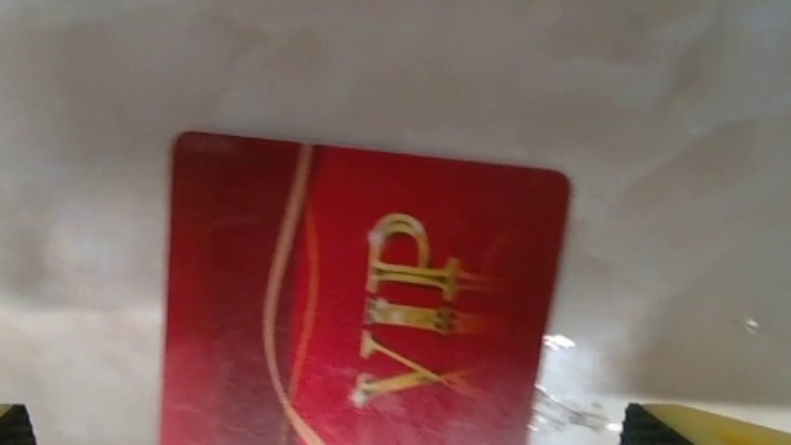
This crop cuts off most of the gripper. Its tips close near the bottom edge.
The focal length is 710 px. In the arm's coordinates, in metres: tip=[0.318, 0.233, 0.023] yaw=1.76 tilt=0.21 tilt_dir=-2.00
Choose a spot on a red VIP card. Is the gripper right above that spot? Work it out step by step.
Red VIP card: at (361, 326)
Where the gripper would land: (345, 375)
Error right in the image ≈ 0.003 m
Error up in the image ≈ 0.009 m
Image right, in the arm's axes = (cos(yaw), sin(yaw)) = (cos(1.76), sin(1.76)) = (-0.188, 0.982)
Image up, in the arm's axes = (-sin(yaw), cos(yaw)) = (-0.982, -0.188)
Move = error right × image right + error up × image up = 0.003 × (-0.188, 0.982) + 0.009 × (-0.982, -0.188) = (-0.009, 0.001) m
Target = tip + move = (0.318, 0.233) + (-0.009, 0.001) = (0.309, 0.234) m
Length of the move = √((-0.009)² + 0.001²) = 0.009 m
Lined up (within 0.02 m)? 0.009 < 0.02, so yes
